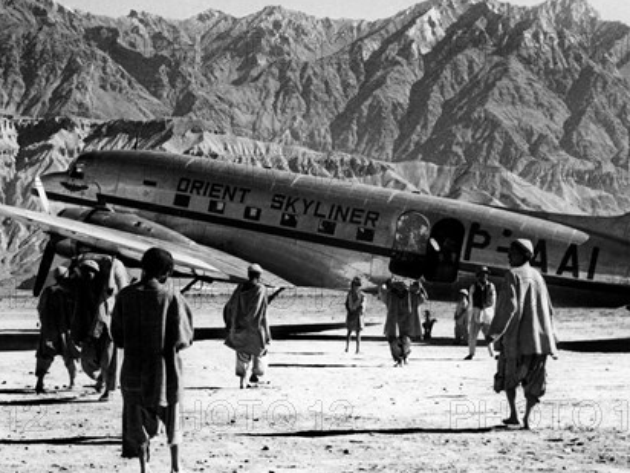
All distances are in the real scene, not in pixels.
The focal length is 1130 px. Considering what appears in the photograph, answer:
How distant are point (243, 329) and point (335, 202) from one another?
12.4 metres

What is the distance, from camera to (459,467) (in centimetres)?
1249

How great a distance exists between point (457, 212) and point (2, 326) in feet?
50.8

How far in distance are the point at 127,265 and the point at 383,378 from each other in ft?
39.4

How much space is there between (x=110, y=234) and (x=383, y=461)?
17330 millimetres

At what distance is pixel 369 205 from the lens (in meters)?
29.7

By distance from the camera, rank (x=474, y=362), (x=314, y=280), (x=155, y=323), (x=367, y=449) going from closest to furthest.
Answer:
(x=155, y=323) < (x=367, y=449) < (x=474, y=362) < (x=314, y=280)

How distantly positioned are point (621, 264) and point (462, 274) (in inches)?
151

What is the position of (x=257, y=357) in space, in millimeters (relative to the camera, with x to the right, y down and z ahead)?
(-930, 1957, 18406)

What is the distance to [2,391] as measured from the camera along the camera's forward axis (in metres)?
18.4

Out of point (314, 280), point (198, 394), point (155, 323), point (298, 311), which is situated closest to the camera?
point (155, 323)

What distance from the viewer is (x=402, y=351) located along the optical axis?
21.9 meters

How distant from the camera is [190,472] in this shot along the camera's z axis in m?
12.1

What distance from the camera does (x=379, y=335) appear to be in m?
31.5

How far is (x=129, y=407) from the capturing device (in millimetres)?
11451

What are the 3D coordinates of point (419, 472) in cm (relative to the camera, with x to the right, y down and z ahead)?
(113, 254, 1229)

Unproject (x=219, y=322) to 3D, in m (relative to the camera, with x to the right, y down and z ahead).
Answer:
(-3.27, 2.93, 38.76)

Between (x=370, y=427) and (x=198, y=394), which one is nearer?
(x=370, y=427)

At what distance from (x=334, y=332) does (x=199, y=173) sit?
5.96m

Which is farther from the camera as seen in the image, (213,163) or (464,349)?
(213,163)

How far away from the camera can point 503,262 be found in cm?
2766

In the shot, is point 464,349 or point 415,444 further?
point 464,349

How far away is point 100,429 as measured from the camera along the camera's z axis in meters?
14.6
